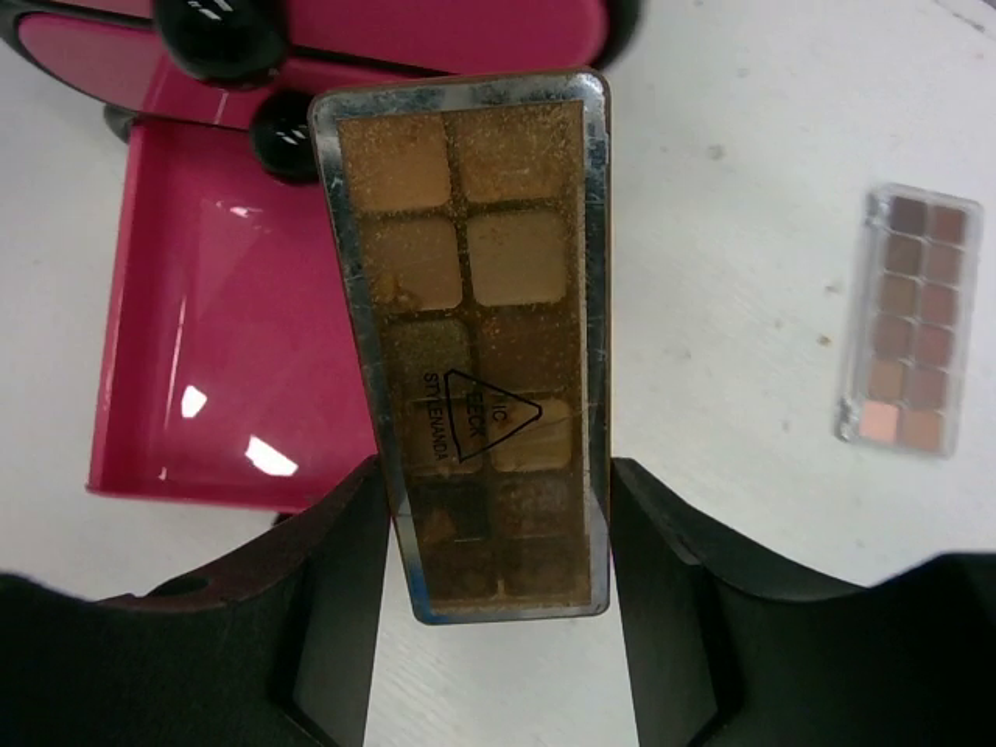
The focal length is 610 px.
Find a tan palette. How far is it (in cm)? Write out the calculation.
Location: (467, 280)
Opposite edges: (359, 358), (610, 342)
Apparent size = √((610 - 359)² + (358 - 342)²) = 252 px
True size ≈ 5.0 cm
Depth = focal length × true size / apparent size = 610 × 5.0 / 252 = 12.1 cm
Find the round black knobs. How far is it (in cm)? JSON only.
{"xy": [249, 78], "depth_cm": 15.1}
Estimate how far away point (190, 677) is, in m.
0.05
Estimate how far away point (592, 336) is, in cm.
12.0
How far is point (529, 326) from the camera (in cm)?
11.9
